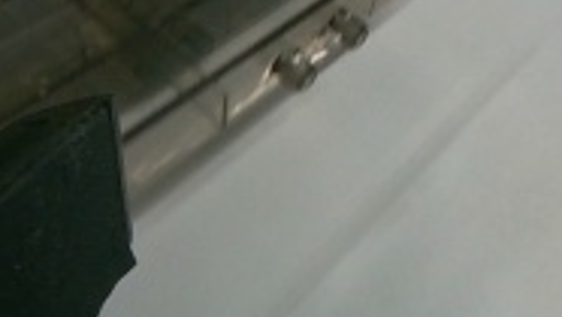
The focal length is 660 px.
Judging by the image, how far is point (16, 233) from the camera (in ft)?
0.24

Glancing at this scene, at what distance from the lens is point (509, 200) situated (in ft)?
0.91

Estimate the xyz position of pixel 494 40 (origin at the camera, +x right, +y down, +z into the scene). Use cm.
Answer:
(11.2, -6.2, 32.9)

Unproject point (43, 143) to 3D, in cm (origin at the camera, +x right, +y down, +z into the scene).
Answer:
(-2.6, -0.2, 7.8)

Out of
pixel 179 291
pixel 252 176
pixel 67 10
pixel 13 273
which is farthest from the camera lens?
pixel 252 176

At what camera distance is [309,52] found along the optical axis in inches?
7.98

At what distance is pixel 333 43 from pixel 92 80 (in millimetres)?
105

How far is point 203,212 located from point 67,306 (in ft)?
0.61

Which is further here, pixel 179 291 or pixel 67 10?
pixel 179 291

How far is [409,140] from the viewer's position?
0.956 feet

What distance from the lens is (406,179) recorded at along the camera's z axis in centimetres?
28.0

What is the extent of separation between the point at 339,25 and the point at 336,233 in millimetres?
93

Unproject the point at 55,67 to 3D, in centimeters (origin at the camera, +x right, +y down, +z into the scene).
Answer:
(-7.8, -3.3, 24.5)

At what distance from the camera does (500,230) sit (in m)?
0.27

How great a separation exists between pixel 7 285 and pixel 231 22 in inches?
9.84

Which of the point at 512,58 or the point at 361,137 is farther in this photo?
the point at 512,58

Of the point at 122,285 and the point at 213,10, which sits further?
the point at 213,10

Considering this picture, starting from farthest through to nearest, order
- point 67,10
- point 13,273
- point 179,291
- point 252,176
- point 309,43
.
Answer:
point 252,176 > point 179,291 > point 67,10 > point 309,43 > point 13,273

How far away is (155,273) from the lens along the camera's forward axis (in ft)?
0.83

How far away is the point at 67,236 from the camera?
8.0cm

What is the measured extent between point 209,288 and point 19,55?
103mm

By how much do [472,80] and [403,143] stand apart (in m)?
0.06

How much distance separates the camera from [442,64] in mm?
318
